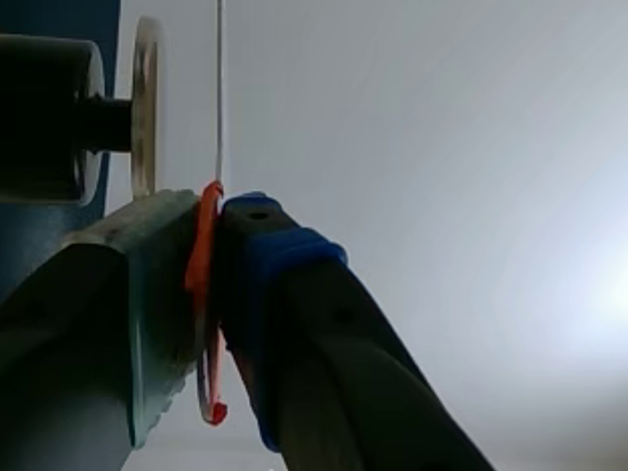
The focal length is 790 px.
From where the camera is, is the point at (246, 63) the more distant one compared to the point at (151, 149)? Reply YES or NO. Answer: YES
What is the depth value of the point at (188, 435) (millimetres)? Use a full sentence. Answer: The point at (188, 435) has a depth from the camera of 2471 millimeters.
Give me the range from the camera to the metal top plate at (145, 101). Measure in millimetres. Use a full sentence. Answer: The metal top plate at (145, 101) lies at roughly 151 millimeters from the camera.
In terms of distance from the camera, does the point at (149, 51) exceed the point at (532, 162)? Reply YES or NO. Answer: NO
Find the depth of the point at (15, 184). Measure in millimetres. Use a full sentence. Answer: The point at (15, 184) sits 162 millimeters from the camera.
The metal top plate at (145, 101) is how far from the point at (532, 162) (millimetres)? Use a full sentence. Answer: The distance of the point at (532, 162) from the metal top plate at (145, 101) is about 1310 millimeters.
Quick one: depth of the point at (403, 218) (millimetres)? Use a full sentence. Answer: Seen from the camera, the point at (403, 218) lies at a depth of 1522 millimeters.
